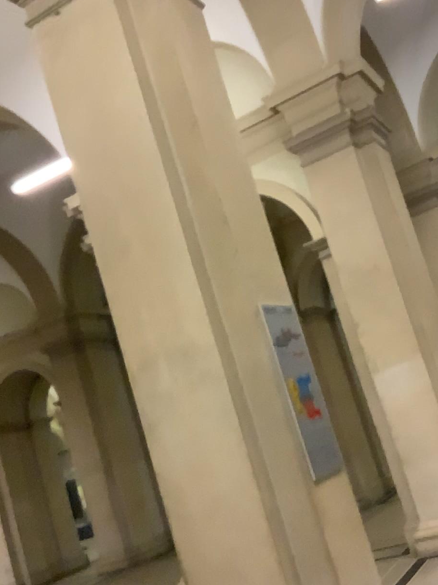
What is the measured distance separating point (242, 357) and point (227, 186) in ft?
2.91

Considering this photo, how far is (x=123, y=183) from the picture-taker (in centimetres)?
395

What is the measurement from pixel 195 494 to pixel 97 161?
1.75 meters

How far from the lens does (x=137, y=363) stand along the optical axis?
12.8 feet

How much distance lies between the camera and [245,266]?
392 centimetres

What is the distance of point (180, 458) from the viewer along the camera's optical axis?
374 cm

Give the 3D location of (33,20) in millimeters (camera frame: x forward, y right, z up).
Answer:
(4297, -1010, 1474)

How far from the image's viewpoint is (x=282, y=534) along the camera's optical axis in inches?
141

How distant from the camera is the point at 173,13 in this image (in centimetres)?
417

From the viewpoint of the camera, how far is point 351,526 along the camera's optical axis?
3.78 metres

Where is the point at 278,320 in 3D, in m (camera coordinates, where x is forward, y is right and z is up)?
(3.91, 0.30, -0.14)

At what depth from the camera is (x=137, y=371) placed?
3.89 m

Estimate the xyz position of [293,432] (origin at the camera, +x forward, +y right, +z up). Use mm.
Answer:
(3696, 354, -672)

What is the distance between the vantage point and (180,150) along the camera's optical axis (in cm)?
394
